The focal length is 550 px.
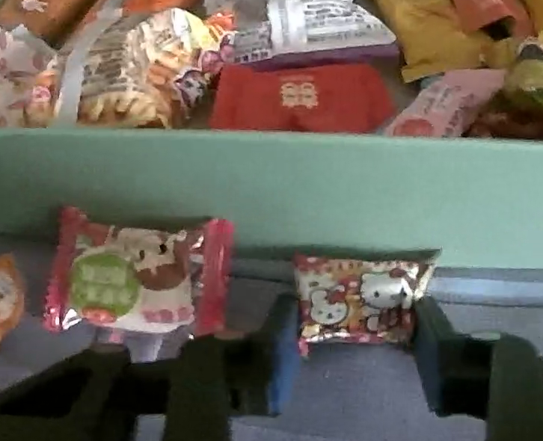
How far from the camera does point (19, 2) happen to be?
0.28 meters

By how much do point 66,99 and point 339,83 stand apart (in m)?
0.11

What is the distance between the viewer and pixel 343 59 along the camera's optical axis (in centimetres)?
23.5

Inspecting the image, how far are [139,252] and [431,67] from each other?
0.481ft

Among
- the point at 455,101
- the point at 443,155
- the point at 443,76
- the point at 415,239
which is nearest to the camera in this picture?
the point at 443,155

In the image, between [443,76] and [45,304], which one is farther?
[443,76]

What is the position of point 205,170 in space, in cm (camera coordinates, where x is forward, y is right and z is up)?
(16.2, -1.9, 1.4)

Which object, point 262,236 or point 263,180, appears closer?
point 263,180

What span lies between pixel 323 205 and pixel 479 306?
0.06 metres

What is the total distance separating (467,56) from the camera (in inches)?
9.01

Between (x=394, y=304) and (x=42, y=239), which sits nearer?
(x=394, y=304)

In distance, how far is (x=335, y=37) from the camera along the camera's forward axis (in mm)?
231

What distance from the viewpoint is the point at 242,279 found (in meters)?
0.19

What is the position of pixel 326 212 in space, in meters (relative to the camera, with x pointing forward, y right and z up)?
(0.167, 0.017, 0.002)

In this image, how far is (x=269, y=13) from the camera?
231 millimetres

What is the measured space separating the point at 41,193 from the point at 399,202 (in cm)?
12.3

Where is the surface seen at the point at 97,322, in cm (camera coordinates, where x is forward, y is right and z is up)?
(17.7, -5.8, -3.4)

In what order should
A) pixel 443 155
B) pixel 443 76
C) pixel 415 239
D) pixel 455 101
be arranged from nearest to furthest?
1. pixel 443 155
2. pixel 415 239
3. pixel 455 101
4. pixel 443 76

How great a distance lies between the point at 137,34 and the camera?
0.20 metres

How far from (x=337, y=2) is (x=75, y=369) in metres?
0.20

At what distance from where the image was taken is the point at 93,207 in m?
0.19

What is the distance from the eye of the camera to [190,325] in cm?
17.4

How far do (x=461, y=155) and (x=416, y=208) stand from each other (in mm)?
24
